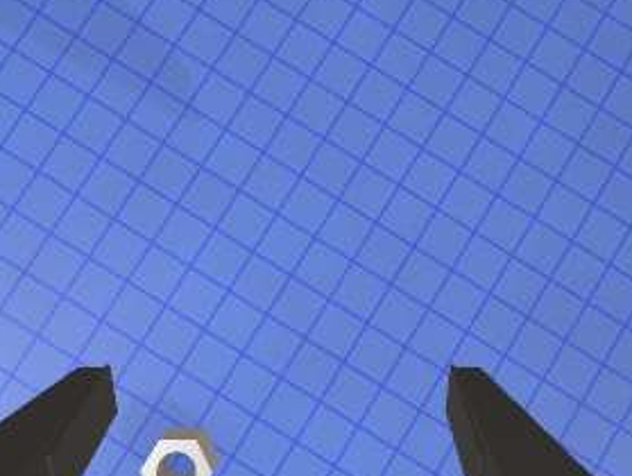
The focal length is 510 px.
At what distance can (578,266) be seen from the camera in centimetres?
17.0

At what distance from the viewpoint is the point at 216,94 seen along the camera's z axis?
173 millimetres

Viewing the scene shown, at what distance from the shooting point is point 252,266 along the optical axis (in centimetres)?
17.3

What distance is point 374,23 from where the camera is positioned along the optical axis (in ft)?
0.559

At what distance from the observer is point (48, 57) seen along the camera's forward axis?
0.571 feet

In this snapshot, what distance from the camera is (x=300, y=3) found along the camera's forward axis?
171 mm

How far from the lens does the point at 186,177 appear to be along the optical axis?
17.3cm

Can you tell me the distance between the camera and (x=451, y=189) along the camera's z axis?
17.1 cm
